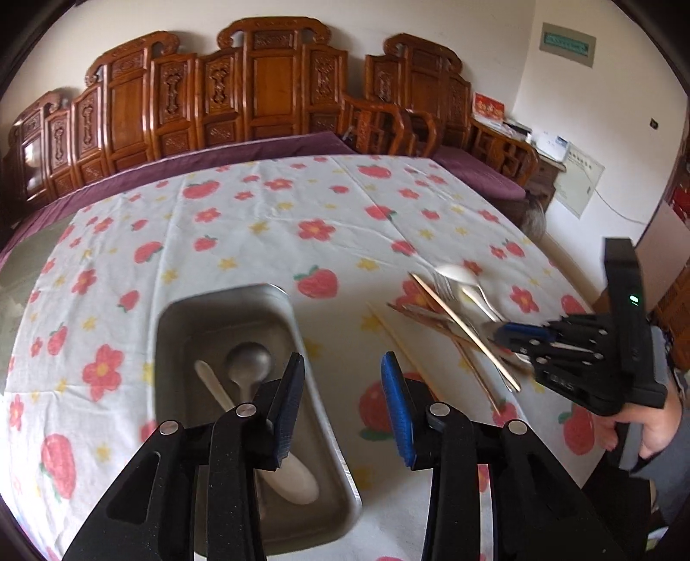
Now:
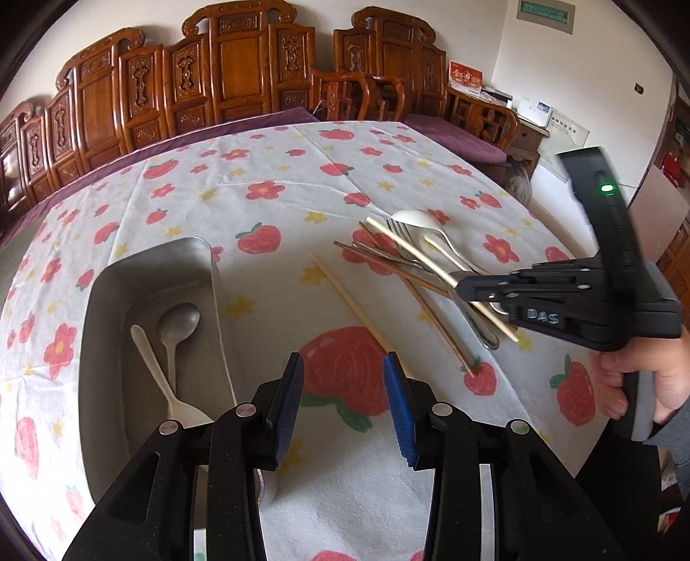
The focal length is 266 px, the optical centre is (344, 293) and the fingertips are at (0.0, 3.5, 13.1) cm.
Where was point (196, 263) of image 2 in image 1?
[266, 307]
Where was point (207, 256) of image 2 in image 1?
[283, 305]
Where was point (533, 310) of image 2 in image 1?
[555, 376]
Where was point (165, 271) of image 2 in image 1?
[234, 311]
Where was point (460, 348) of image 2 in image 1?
[490, 391]
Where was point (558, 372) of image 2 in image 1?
[565, 410]
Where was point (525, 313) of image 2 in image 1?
[549, 377]
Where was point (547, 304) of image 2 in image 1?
[566, 374]
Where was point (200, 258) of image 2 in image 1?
[272, 303]
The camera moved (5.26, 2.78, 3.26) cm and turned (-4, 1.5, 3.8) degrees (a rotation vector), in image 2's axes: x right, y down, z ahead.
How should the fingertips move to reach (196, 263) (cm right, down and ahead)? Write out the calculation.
In image 1: (266, 307)
Lens distortion: too large to triangulate
Depth ≈ 21.0 cm
Right of the camera ≈ -13.2 cm
Down from the camera ≈ -2.7 cm
From the fingertips = (right, down, depth) - fingertips = (-13.2, -2.7, 21.0) - (0.0, 3.5, 13.1) = (-13.2, -6.2, 7.9) cm
Would the fingertips close on that exact spot? no
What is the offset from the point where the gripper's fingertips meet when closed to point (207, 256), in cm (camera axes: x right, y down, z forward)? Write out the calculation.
In image 1: (283, 305)
Lens distortion: too large to triangulate
Depth ≈ 19.9 cm
Right of the camera ≈ -11.5 cm
Down from the camera ≈ -3.1 cm
From the fingertips = (right, down, depth) - fingertips = (-11.5, -3.1, 19.9) - (0.0, 3.5, 13.1) = (-11.5, -6.6, 6.8) cm
Would the fingertips close on that exact spot? no
